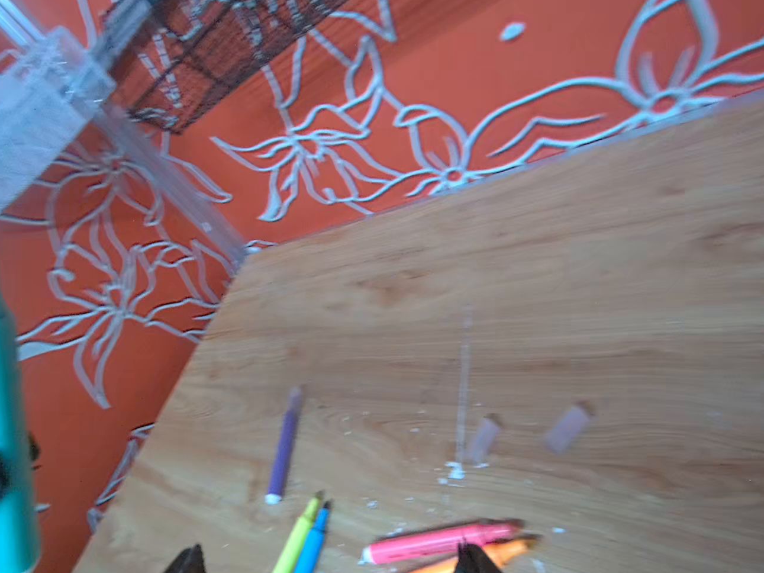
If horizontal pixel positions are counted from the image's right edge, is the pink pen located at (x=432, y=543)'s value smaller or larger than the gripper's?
Smaller.

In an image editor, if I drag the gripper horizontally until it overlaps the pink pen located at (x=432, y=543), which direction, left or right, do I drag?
Right.

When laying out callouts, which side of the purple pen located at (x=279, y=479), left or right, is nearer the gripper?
Right.

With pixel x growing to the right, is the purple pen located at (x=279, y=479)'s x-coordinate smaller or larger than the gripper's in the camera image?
Smaller.

